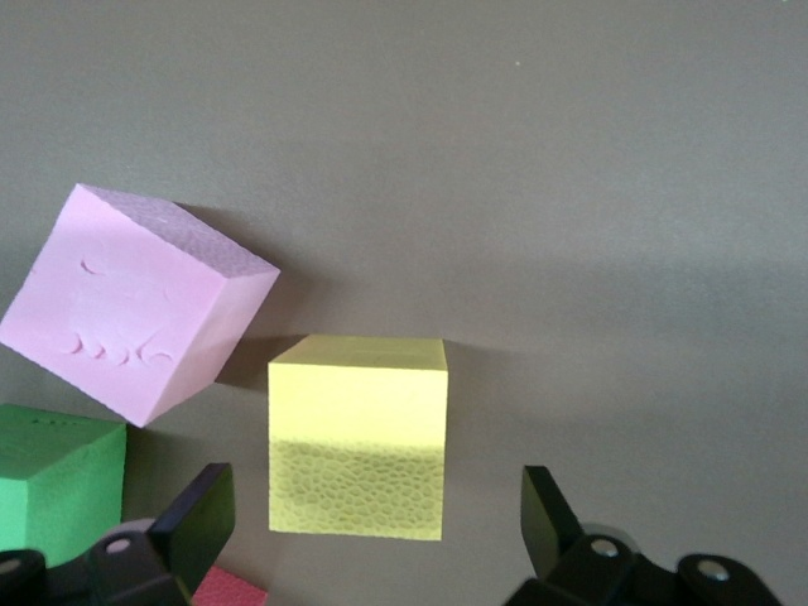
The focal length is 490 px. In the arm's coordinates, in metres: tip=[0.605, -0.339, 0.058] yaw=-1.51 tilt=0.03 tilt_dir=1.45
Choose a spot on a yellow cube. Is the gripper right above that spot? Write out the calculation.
Yellow cube: pixel (356, 436)
Spot straight below the gripper: (377, 489)
Offset right in the image ≈ -0.007 m
Offset up in the image ≈ 0.019 m
Image right, in the arm's axes = (cos(yaw), sin(yaw)) = (cos(-1.51), sin(-1.51)) = (0.061, -0.998)
Image up, in the arm's axes = (-sin(yaw), cos(yaw)) = (0.998, 0.061)
Move = offset right * image right + offset up * image up = -0.007 * (0.061, -0.998) + 0.019 * (0.998, 0.061) = (0.019, 0.008) m
Target = tip + move = (0.605, -0.339) + (0.019, 0.008) = (0.624, -0.331) m
Distance to move = sqrt(0.019^2 + 0.008^2) = 0.021 m
Lined up (within 0.02 m)? 0.021 >= 0.02, so no
